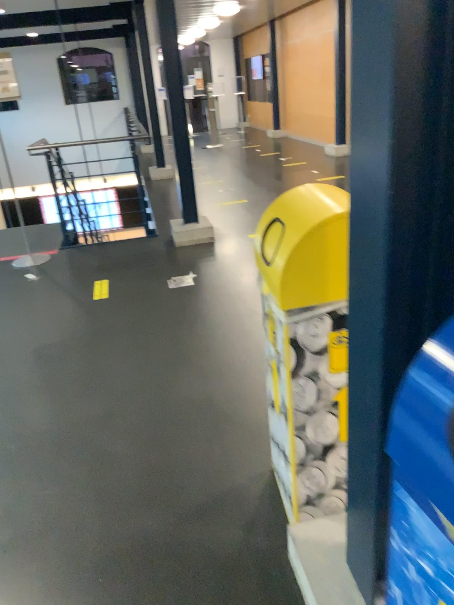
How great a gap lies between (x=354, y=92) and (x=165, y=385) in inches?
77.5

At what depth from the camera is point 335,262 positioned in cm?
113

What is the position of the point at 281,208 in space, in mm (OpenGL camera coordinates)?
(168, 267, -1535)

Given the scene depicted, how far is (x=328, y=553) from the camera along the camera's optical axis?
1403 mm

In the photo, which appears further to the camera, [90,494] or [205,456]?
[205,456]

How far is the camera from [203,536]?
1.67 meters

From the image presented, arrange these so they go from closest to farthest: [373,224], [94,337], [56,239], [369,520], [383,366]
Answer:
1. [373,224]
2. [383,366]
3. [369,520]
4. [94,337]
5. [56,239]

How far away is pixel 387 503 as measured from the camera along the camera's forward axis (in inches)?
42.2

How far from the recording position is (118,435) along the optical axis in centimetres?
222

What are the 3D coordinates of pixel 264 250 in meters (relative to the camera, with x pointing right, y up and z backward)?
(0.11, 0.13, -1.47)

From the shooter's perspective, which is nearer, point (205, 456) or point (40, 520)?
point (40, 520)

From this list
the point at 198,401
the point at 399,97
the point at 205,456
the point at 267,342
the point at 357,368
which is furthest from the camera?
the point at 198,401

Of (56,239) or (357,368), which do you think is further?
(56,239)

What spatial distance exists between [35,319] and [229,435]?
192cm

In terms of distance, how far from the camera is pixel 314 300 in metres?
1.28

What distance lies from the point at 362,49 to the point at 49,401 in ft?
7.24

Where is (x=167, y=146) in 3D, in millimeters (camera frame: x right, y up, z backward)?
(-538, 1385, -4680)

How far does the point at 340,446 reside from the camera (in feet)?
4.31

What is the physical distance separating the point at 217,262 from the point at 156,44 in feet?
6.57

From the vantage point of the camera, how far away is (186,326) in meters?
3.19

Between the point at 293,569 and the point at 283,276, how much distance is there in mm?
856

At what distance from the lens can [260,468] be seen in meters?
1.94

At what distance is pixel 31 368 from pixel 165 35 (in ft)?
10.4
